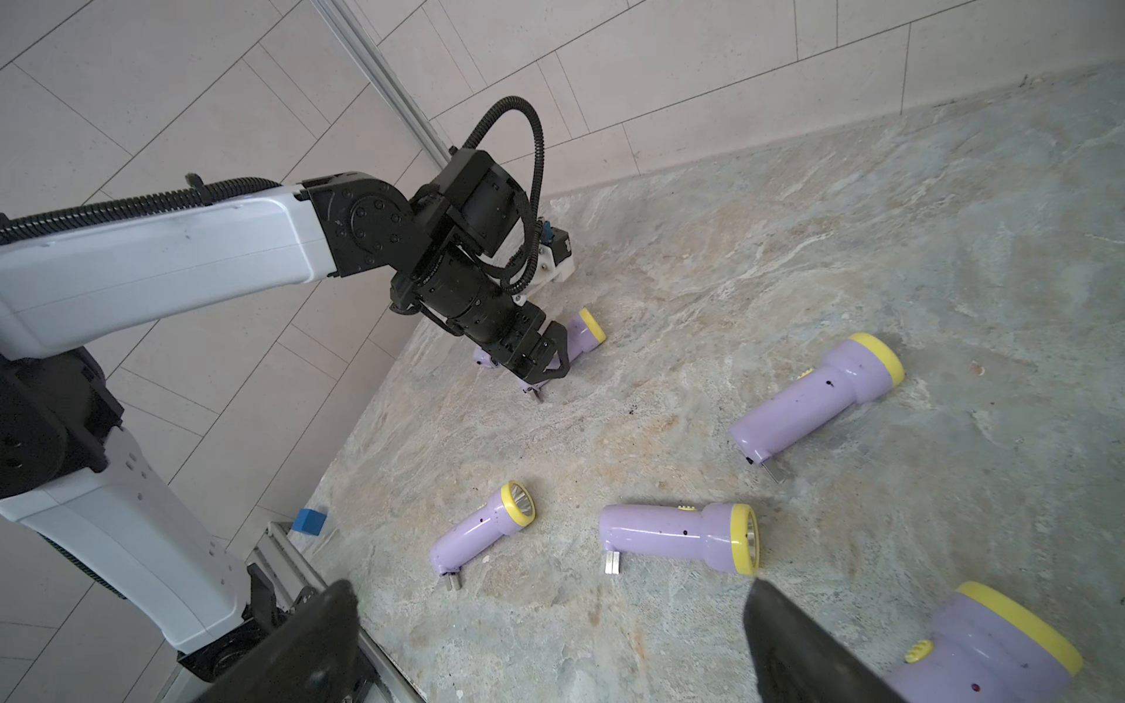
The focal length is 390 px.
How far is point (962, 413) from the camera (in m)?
0.280
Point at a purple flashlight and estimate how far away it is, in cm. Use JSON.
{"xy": [861, 372], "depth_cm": 29.2}
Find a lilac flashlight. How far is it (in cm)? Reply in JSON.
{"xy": [505, 514], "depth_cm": 40.1}
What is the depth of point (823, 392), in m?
0.304
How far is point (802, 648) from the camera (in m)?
0.072
